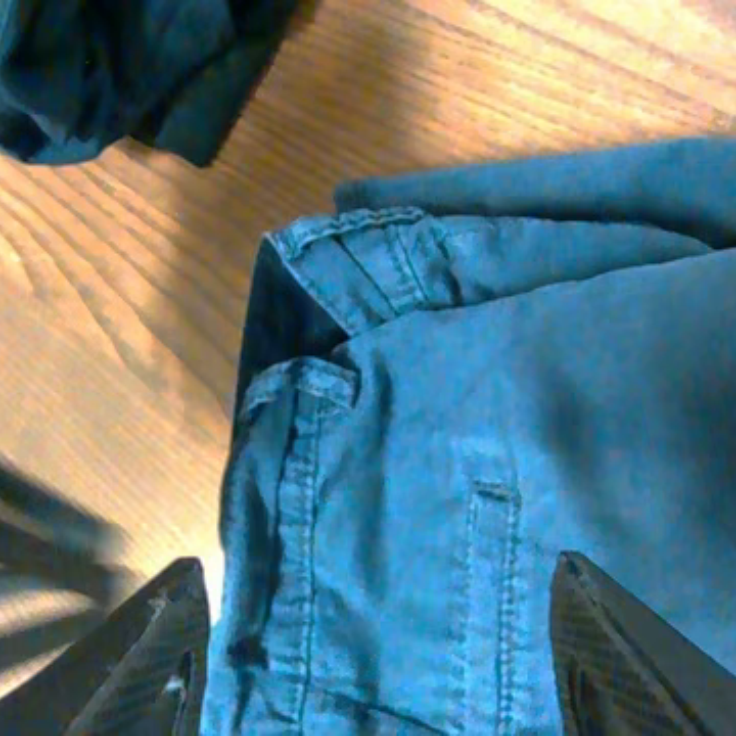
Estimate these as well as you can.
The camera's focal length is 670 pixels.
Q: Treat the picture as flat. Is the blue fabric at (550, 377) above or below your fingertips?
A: Above.
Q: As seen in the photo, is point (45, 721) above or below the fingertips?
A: Below.
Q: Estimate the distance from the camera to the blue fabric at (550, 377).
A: 20.3 cm.
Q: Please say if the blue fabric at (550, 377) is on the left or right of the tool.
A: Right.
